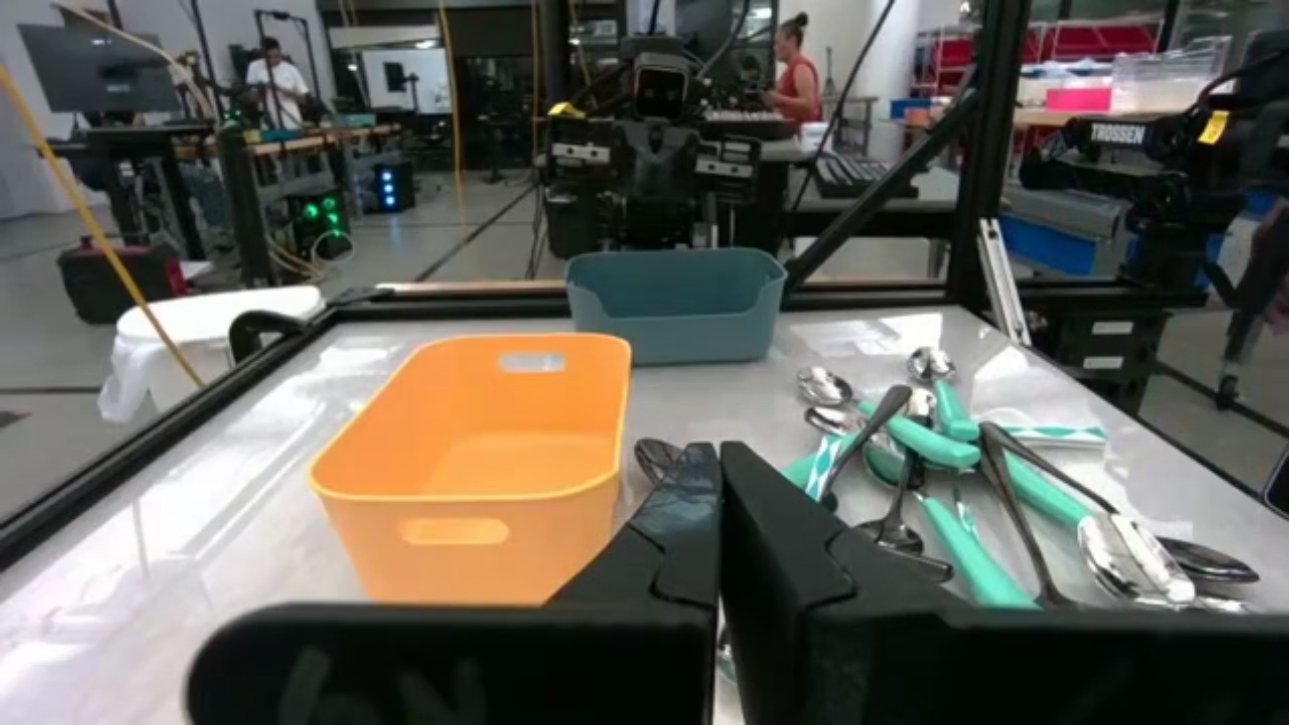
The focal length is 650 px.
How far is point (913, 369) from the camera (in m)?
0.548
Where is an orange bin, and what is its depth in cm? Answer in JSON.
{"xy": [464, 476], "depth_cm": 41.6}
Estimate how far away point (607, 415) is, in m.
0.463
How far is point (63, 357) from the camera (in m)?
2.894
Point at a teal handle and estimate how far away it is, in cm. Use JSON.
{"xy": [959, 425], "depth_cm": 40.7}
